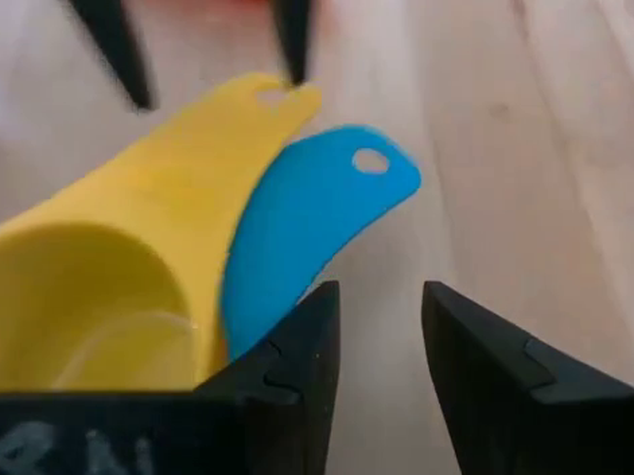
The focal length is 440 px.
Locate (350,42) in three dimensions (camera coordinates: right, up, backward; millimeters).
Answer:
(15, 87, -193)

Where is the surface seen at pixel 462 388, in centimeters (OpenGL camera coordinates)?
(2.7, -2.8, -7.9)

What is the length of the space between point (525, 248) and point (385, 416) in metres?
0.071

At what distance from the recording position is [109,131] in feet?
0.625

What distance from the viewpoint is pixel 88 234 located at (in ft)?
0.351

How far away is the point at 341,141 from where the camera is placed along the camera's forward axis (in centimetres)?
11.5

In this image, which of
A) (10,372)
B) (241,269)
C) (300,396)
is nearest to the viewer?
(300,396)

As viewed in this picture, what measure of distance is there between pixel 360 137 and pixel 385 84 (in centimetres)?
7.5

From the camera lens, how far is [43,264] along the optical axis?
0.114 metres

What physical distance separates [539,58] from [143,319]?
18.1 cm

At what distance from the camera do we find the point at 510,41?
0.181m

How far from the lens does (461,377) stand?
80 millimetres

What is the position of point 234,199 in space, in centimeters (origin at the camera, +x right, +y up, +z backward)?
(-1.9, 0.9, -10.1)

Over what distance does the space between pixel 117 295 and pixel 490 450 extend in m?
0.108

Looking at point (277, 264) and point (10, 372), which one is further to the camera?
point (10, 372)

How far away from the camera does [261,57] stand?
0.196m

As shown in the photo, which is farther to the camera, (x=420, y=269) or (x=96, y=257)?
(x=420, y=269)

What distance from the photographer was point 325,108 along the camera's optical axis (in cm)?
17.9

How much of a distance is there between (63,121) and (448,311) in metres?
0.188

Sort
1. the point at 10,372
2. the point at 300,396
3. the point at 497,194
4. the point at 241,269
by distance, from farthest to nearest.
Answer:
1. the point at 497,194
2. the point at 10,372
3. the point at 241,269
4. the point at 300,396

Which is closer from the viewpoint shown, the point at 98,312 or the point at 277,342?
the point at 277,342

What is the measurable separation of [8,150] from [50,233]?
0.117 m

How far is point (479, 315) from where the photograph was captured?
0.083 m
